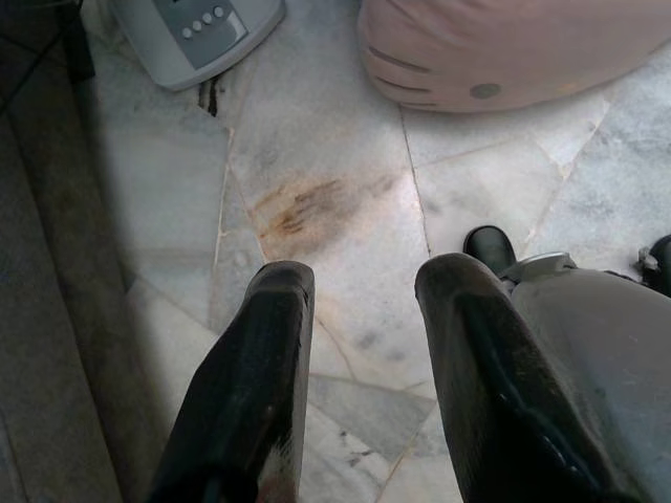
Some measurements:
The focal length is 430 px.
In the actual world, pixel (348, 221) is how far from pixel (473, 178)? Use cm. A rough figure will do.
19cm
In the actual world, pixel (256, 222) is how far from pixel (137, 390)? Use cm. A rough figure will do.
29cm
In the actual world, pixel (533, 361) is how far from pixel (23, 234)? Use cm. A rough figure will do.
51cm
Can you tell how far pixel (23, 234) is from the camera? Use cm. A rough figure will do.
43cm
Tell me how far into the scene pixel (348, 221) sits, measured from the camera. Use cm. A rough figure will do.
63cm
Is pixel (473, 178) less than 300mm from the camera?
No
